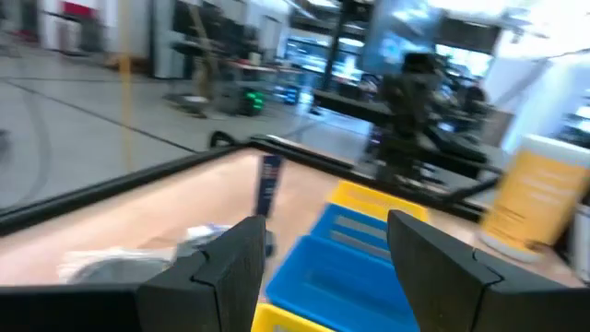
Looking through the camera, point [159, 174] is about 51.5cm away.
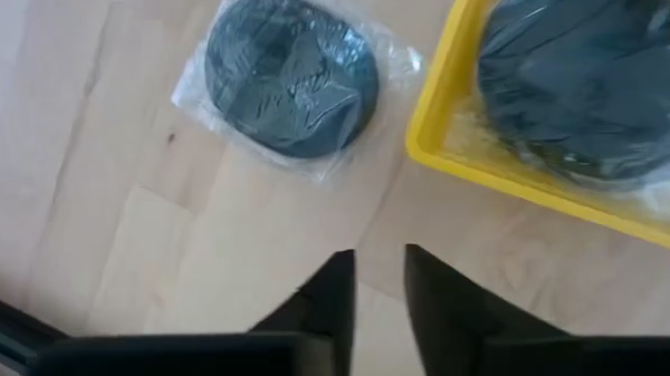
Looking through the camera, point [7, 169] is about 23.0cm away.
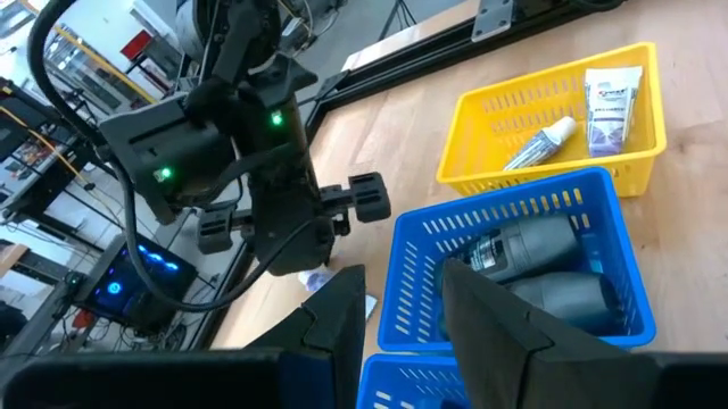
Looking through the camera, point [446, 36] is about 53.1cm away.
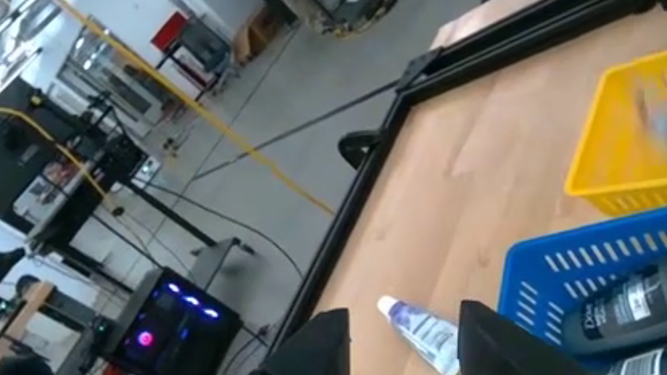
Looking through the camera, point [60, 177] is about 284.3cm away.
